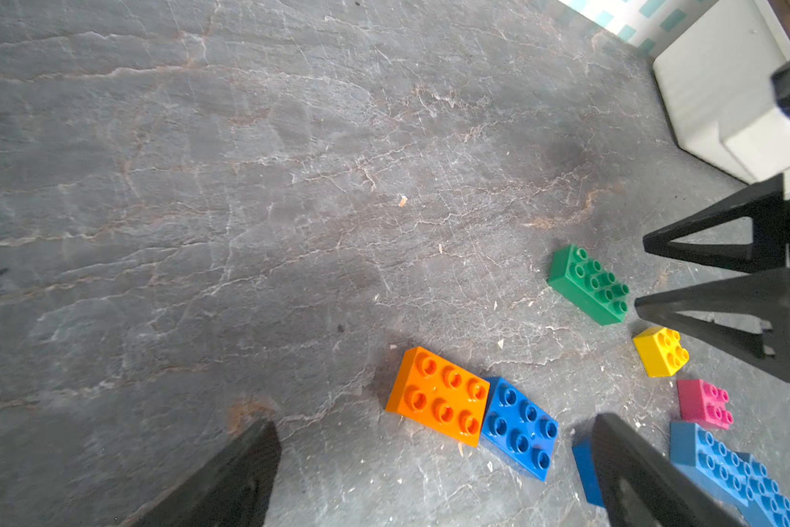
What is the distance between the pink brick located at (703, 399) and the orange brick located at (437, 395), measured point to point?
roughly 0.25 metres
In this image, which is closer: the pink brick located at (703, 399) or the orange brick located at (437, 395)?
the orange brick
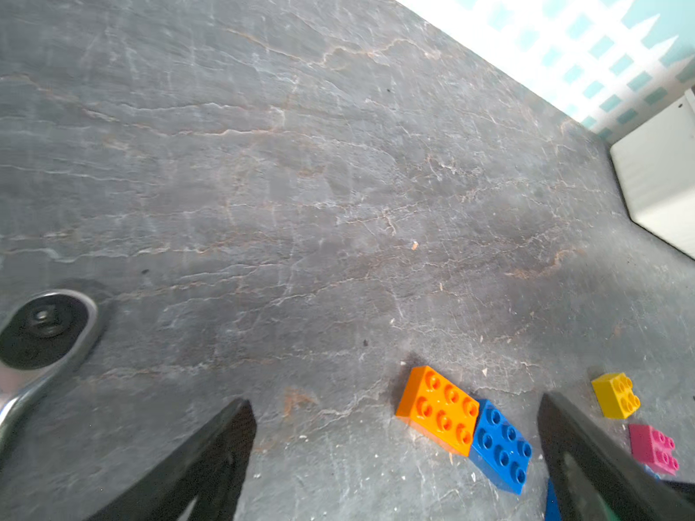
What is the distance between the orange brick located at (439, 410) and the dark blue brick located at (500, 450), measured point to point?
roughly 0.05 metres
In this image, which is closer: the pink brick located at (652, 445) or the dark blue brick located at (500, 450)?
the dark blue brick
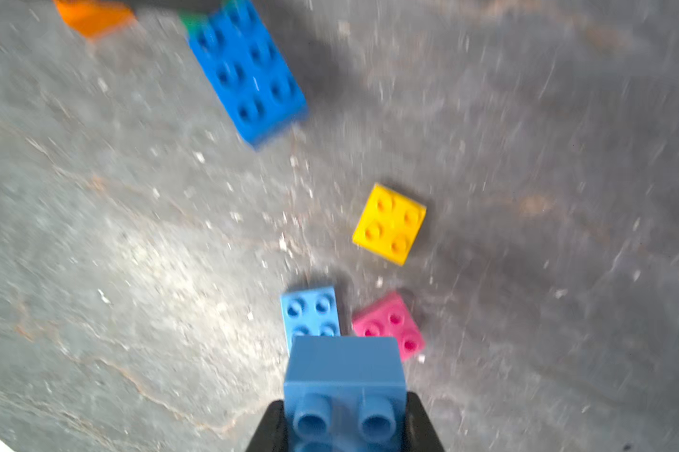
What is the distance between the yellow brick located at (392, 217) and the light blue brick located at (310, 306), measured point to point?
roughly 0.07 metres
In this image, which is closer: the bright blue six-stud brick located at (231, 43) or the yellow brick located at (392, 217)?
the bright blue six-stud brick
